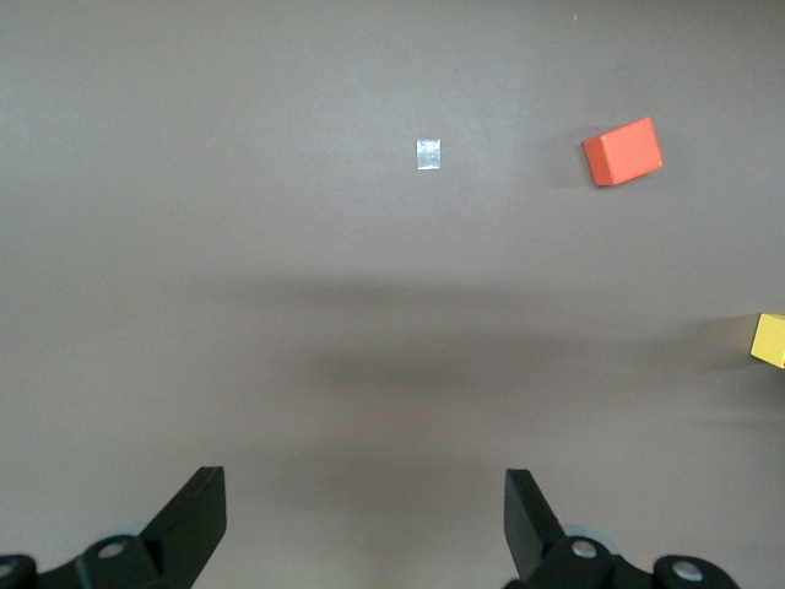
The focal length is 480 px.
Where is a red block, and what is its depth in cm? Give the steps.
Location: (622, 153)
Opposite edges: (614, 129), (632, 177)
Apparent size = sqrt((632 - 614)^2 + (177 - 129)^2) = 51 px
Real size ≈ 4.8 cm
Depth = focal length * real size / apparent size = 480 * 4.8 / 51 = 45.2 cm
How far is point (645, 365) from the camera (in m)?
0.54
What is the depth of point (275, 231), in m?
0.52
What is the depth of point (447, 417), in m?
0.56
